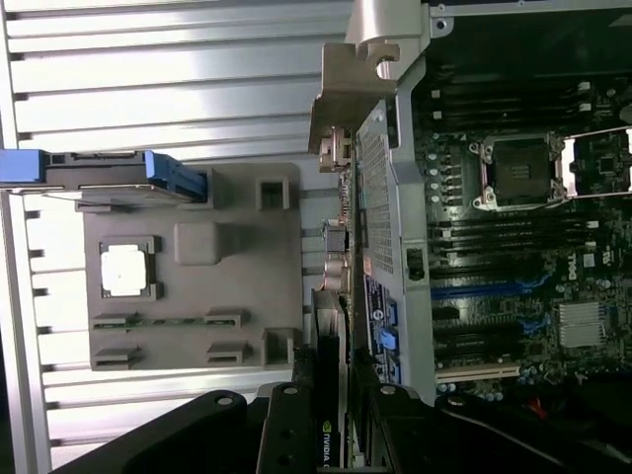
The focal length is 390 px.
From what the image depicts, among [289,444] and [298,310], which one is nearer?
[289,444]

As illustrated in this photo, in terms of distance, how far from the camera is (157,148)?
1.312ft

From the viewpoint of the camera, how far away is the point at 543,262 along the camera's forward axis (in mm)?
395

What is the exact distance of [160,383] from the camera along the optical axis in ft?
1.34

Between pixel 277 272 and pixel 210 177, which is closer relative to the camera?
pixel 210 177

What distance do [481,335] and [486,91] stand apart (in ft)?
0.81

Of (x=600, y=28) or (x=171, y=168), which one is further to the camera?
(x=600, y=28)

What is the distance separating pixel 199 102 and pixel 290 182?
4.92 inches

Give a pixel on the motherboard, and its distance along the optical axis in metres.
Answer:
(513,247), 0.391 metres

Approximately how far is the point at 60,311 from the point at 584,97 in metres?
0.57

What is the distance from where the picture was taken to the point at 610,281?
1.307ft

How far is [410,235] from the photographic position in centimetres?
23.8

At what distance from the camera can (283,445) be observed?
79 millimetres

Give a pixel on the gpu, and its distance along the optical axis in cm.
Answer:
[331,375], 13.6 cm

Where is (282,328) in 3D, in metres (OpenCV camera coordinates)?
(-0.033, 0.089, 0.401)

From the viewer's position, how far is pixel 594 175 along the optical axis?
0.39 meters

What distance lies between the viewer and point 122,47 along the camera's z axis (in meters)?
0.40

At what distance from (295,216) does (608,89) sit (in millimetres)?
344

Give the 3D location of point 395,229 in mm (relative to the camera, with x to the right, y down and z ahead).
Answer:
(51, -8, 248)
